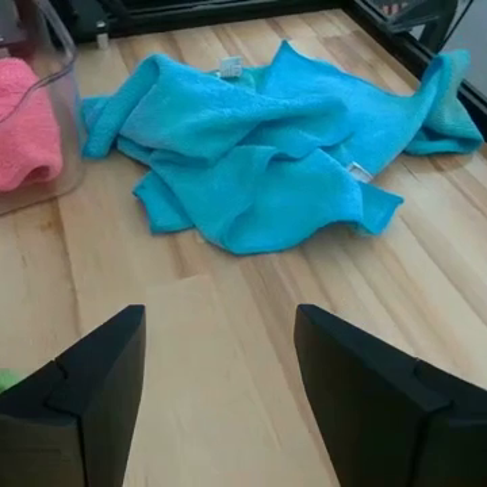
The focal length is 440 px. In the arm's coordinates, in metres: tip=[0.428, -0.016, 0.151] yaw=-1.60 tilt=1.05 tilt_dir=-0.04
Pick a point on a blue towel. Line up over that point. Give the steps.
Blue towel: pixel (250, 141)
Where the gripper would land: (203, 471)
Gap right in the image ≈ 0.040 m
Gap up in the image ≈ 0.217 m
Image right, in the arm's axes = (cos(yaw), sin(yaw)) = (cos(-1.60), sin(-1.60)) = (-0.029, -1.000)
Image up, in the arm's axes = (-sin(yaw), cos(yaw)) = (1.000, -0.029)
Move = gap right × image right + gap up × image up = 0.040 × (-0.029, -1.000) + 0.217 × (1.000, -0.029) = (0.216, -0.046) m
Target = tip + move = (0.428, -0.016) + (0.216, -0.046) = (0.644, -0.062) m
Length of the move = √(0.216² + (-0.046)²) = 0.221 m
Lined up before moving (within 0.02 m)? 0.221 ≥ 0.02, so no
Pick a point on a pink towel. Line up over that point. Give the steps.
Pink towel: pixel (4, 157)
Where the gripper would land: (203, 471)
Gap right in the image ≈ -0.138 m
Gap up in the image ≈ 0.191 m
Image right, in the arm's axes = (cos(yaw), sin(yaw)) = (cos(-1.60), sin(-1.60)) = (-0.029, -1.000)
Image up, in the arm's axes = (-sin(yaw), cos(yaw)) = (1.000, -0.029)
Move = gap right × image right + gap up × image up = -0.138 × (-0.029, -1.000) + 0.191 × (1.000, -0.029) = (0.195, 0.132) m
Target = tip + move = (0.428, -0.016) + (0.195, 0.132) = (0.623, 0.116) m
Length of the move = √(0.195² + 0.132²) = 0.235 m
Lined up before moving (within 0.02 m)? 0.235 ≥ 0.02, so no
